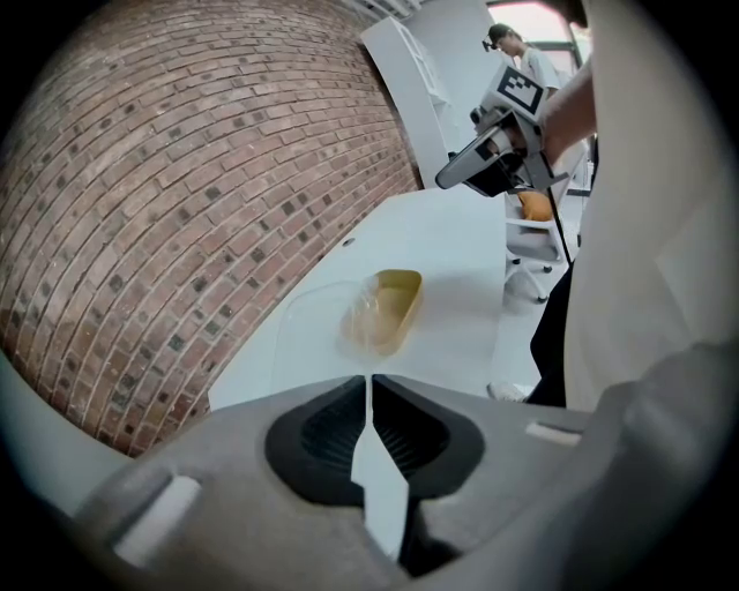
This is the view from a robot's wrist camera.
| the surface at (424, 143) depth beyond the surface at (516, 246) | 30.5 cm |
| d(the tray @ (389, 306), the surface at (400, 173)) | 116.2 cm |
| the tray @ (389, 306) depth value | 34.4 cm |
| Distance (the surface at (424, 143), the surface at (430, 391)) | 151.0 cm |
| distance the surface at (366, 129) to the surface at (467, 252) | 97.0 cm |
